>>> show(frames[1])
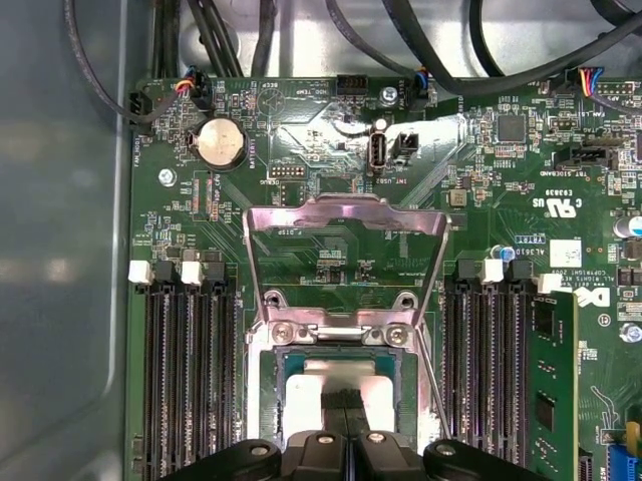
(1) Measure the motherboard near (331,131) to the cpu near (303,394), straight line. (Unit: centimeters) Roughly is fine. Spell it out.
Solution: Eleven centimetres
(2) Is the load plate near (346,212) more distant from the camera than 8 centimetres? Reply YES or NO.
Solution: YES
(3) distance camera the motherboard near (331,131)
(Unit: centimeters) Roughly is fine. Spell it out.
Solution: Seventeen centimetres
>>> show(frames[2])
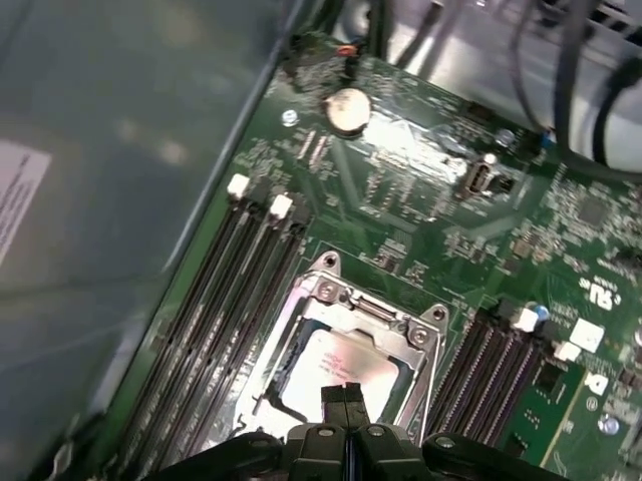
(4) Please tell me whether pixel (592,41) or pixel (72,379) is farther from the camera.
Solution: Pixel (592,41)
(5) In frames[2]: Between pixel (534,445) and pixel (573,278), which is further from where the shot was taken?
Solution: Pixel (573,278)
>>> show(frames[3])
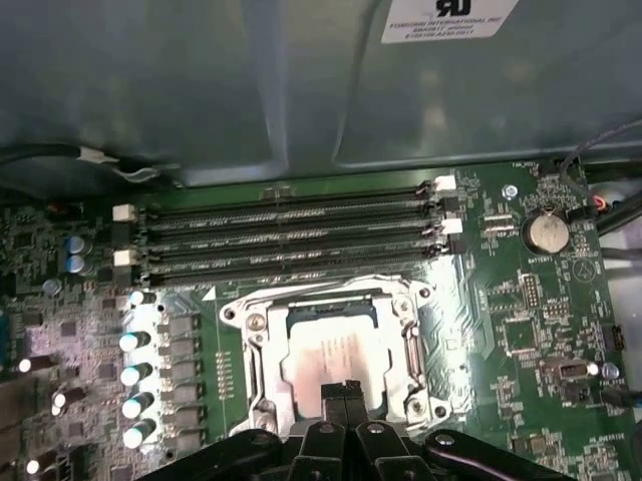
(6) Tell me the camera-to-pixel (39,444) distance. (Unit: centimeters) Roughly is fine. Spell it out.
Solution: Eighteen centimetres
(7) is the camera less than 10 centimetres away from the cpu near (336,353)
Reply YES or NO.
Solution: NO
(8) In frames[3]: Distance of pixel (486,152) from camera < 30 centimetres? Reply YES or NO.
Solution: YES
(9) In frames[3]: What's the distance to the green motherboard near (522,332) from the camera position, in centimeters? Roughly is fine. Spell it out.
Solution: Nineteen centimetres
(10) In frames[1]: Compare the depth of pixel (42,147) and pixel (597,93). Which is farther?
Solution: Pixel (597,93)
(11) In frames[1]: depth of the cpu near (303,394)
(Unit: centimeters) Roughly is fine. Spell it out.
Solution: Sixteen centimetres
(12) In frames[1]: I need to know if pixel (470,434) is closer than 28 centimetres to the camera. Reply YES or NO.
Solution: YES
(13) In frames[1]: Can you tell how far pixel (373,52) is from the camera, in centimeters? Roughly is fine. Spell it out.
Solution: Thirteen centimetres
